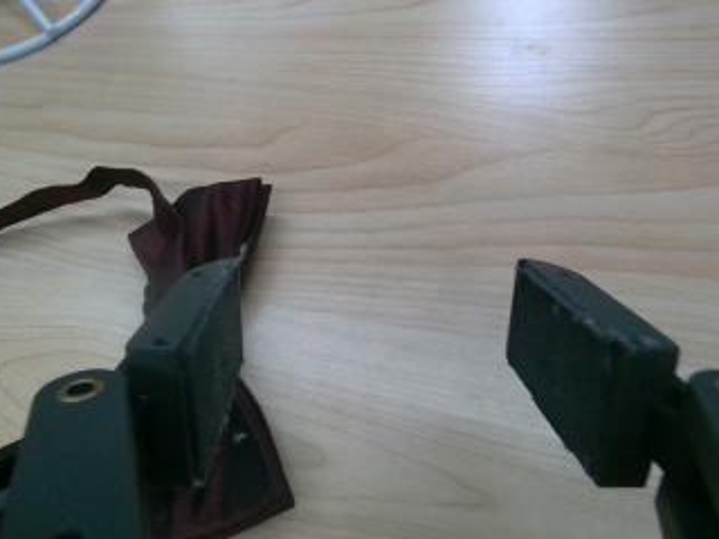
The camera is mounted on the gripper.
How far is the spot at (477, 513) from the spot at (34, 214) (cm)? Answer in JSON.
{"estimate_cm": 20.6}
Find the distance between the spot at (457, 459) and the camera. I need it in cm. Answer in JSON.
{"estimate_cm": 14.5}
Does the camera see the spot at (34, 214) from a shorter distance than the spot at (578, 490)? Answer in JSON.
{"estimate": false}
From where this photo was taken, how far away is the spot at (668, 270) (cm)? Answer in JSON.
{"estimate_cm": 16.7}
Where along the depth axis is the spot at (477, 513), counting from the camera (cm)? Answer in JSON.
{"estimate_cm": 13.8}
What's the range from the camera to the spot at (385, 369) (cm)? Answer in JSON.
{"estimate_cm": 15.9}
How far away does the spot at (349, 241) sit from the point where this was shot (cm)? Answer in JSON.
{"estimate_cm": 18.3}
